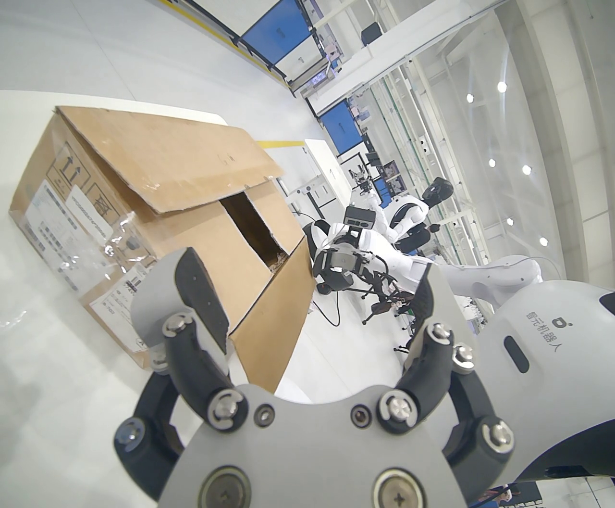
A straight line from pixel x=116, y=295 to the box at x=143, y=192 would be 12.0 centimetres long.
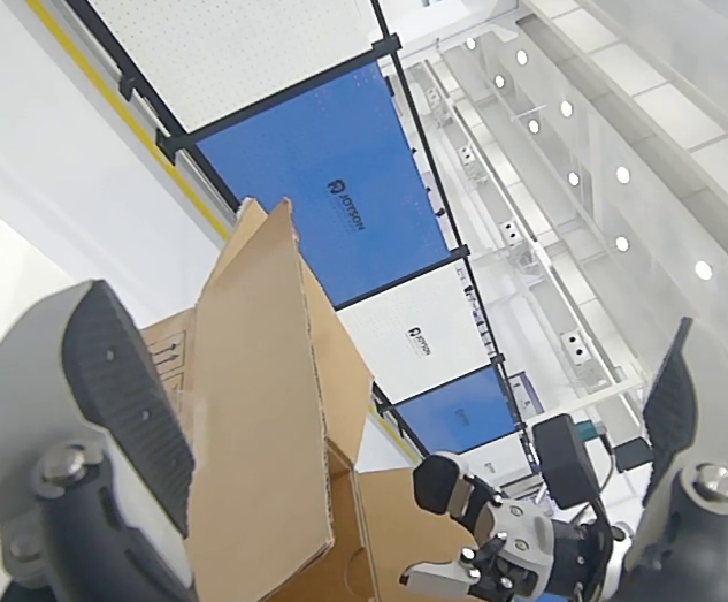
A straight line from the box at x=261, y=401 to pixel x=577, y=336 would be 818.2 centimetres long.
